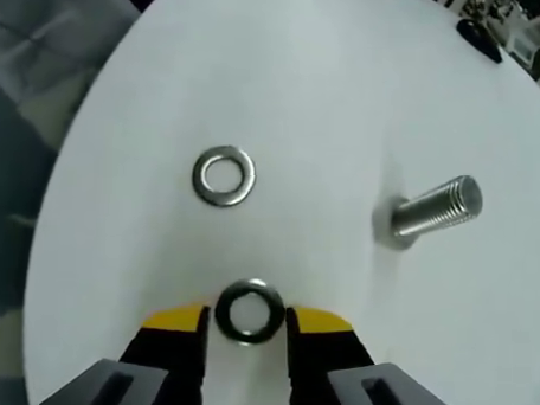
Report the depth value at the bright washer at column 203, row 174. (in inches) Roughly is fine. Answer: 5
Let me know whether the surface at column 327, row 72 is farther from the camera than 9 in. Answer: no
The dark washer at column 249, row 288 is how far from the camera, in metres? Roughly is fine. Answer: 0.12
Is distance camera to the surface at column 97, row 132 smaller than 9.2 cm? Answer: no
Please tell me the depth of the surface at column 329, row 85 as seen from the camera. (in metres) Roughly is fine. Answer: 0.16
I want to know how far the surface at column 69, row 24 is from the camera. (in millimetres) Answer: 125
